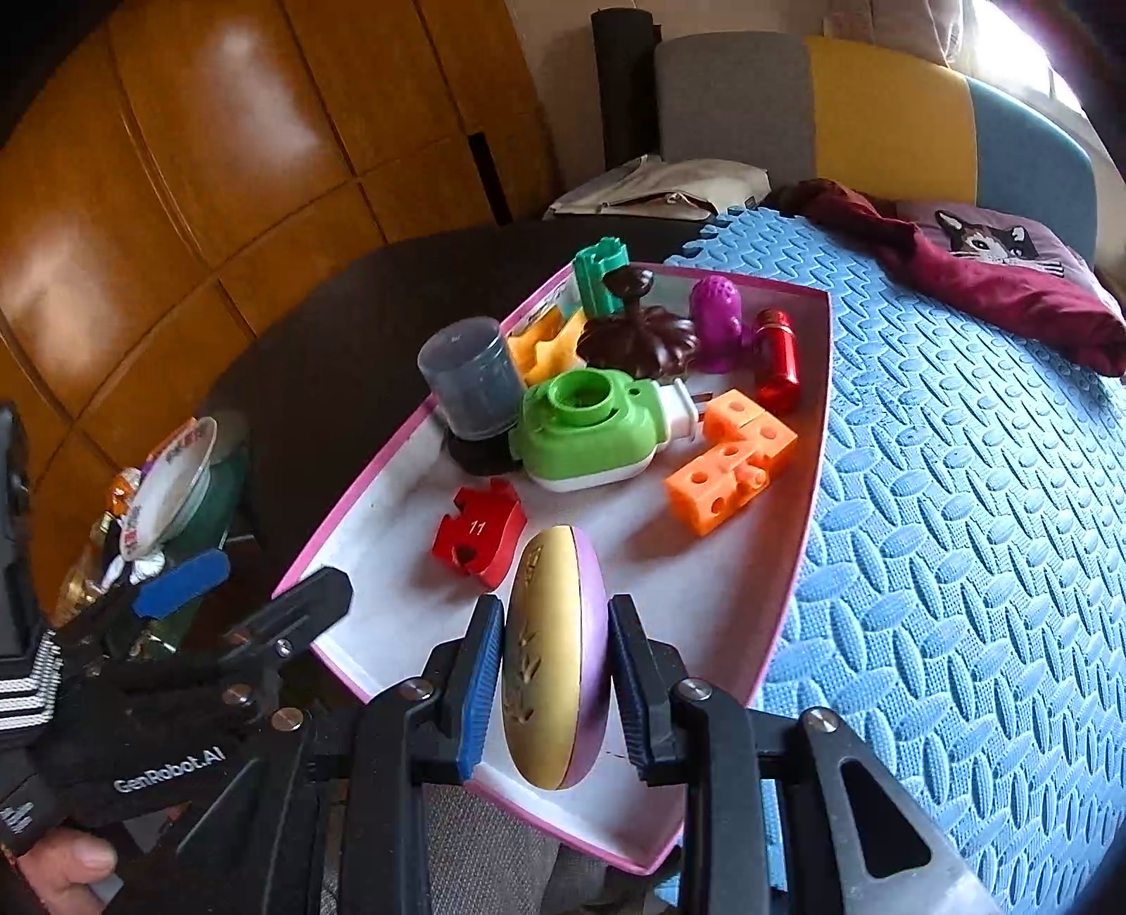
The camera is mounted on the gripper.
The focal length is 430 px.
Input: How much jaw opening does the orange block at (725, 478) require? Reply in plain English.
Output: My estimate is 1.1 inches.
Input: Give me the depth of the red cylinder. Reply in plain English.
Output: Roughly 7.7 inches.
